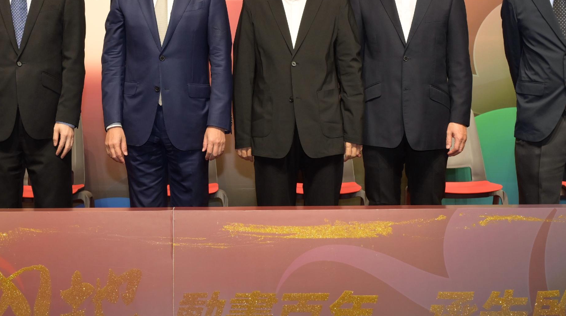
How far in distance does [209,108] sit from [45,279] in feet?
3.78

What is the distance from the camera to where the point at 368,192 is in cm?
288

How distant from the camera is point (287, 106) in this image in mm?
2648

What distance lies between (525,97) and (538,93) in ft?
0.18

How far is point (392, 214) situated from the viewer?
1.84 metres

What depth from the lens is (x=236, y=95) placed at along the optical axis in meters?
2.72

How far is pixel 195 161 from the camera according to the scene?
8.65ft

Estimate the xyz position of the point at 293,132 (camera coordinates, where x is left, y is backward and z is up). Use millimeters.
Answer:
(-31, -2646, 94)

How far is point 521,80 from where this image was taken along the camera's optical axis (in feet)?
9.77

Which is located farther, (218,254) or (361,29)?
(361,29)

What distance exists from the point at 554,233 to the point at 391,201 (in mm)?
960

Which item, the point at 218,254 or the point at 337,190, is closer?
the point at 218,254

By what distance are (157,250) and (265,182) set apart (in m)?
1.02

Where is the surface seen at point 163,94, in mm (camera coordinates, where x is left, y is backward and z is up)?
(450, -2582, 238)

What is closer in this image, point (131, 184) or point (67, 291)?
point (67, 291)

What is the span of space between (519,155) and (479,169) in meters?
1.18

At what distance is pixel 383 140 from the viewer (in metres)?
2.77

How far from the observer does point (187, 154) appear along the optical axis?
2.63m

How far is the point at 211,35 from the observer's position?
2661mm

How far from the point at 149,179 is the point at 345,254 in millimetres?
1109

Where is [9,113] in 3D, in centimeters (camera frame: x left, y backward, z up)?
(100, -245, 17)

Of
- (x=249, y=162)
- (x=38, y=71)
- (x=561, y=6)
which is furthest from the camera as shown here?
(x=249, y=162)

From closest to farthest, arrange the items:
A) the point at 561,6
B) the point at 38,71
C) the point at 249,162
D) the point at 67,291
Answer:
the point at 67,291 < the point at 38,71 < the point at 561,6 < the point at 249,162
